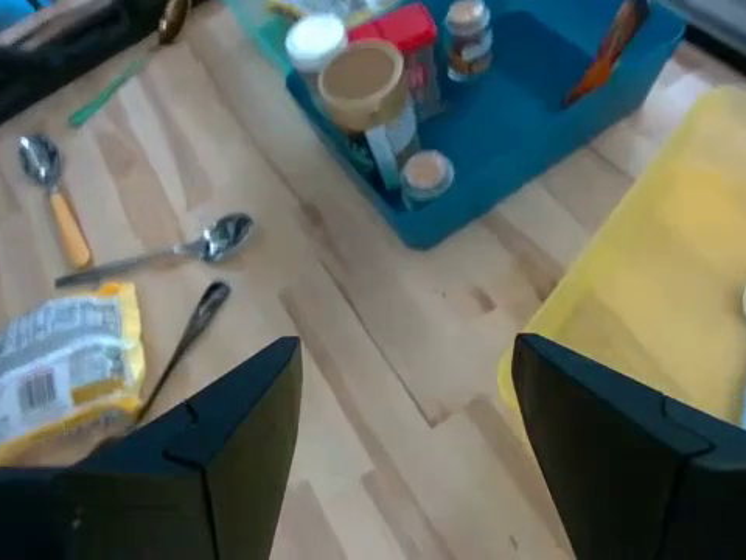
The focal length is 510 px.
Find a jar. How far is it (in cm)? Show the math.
Pixel: (468, 28)
Endpoints: (449, 41), (491, 39)
Size in pixels = √((491 - 449)² + (41 - 39)²) = 42 px
Real size ≈ 3.5 cm
Distance = focal length × real size / size in pixels = 510 × 3.5 / 42 = 42.5 cm
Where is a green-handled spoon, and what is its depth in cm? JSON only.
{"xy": [81, 119], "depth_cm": 56.2}
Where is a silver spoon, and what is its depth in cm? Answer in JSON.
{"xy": [223, 238], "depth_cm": 42.4}
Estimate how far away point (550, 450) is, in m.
0.10
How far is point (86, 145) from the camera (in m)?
0.54
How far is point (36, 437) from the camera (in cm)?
36.9
